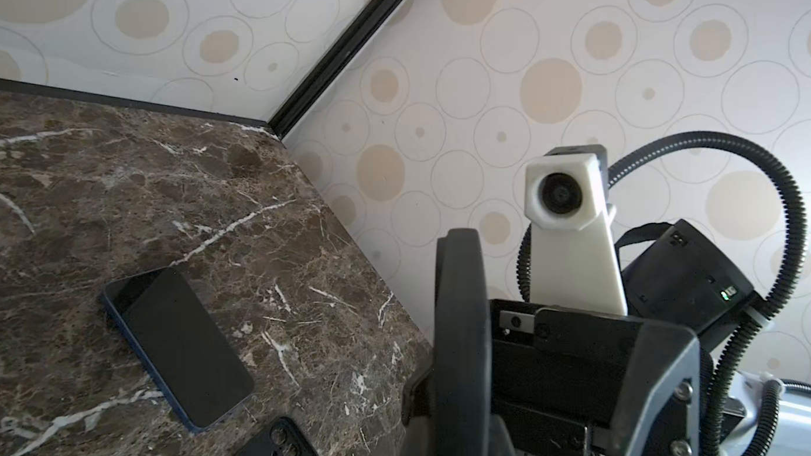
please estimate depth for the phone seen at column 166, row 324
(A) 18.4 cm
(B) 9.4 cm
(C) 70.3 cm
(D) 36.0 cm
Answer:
D
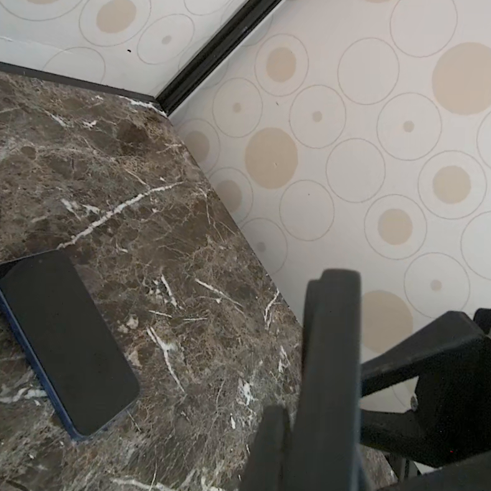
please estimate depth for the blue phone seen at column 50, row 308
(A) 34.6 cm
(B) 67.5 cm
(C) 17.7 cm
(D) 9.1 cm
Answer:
A
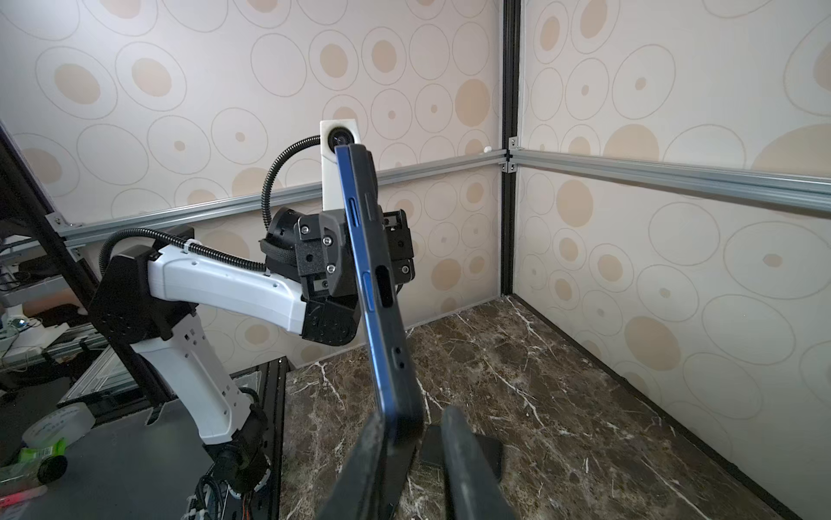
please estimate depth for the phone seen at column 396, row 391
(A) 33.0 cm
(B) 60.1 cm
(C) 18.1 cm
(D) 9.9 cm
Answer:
D
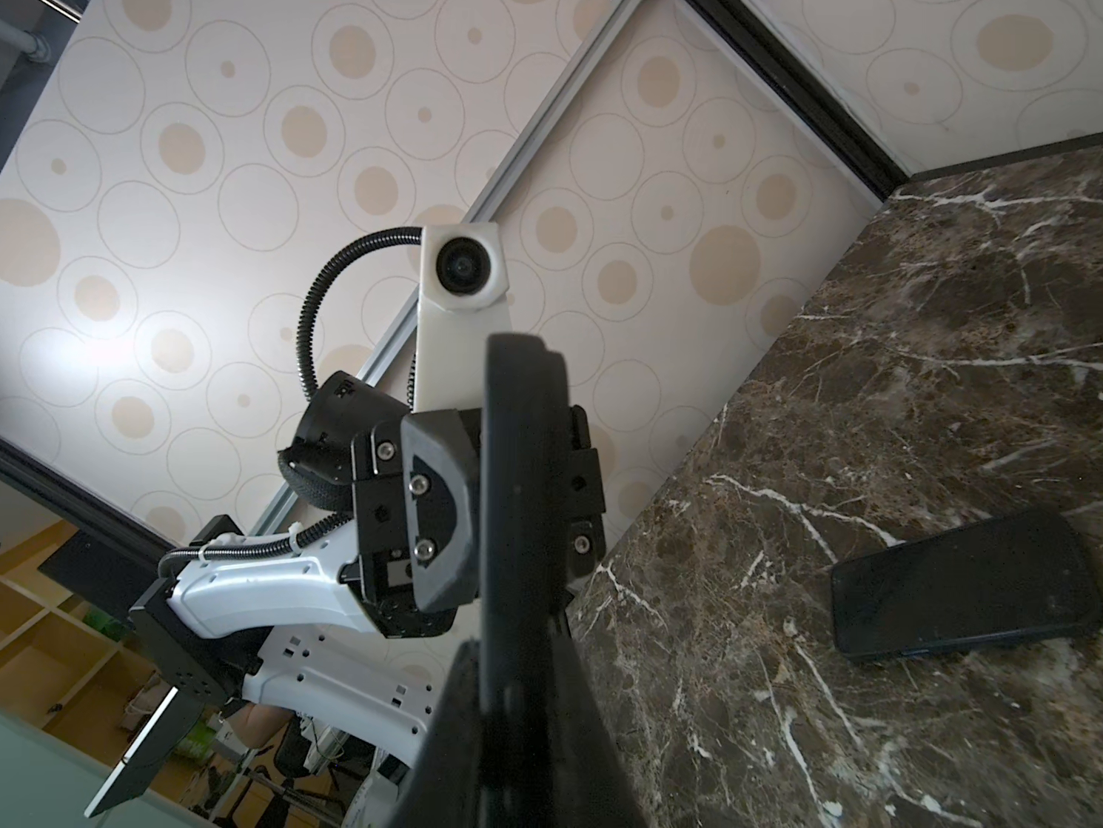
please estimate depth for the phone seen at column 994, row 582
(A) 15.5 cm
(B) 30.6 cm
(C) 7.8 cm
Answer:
B
